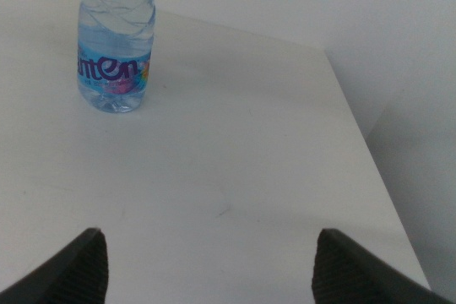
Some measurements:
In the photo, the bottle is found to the left of the gripper.
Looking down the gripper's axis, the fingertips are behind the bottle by 24.4 centimeters.
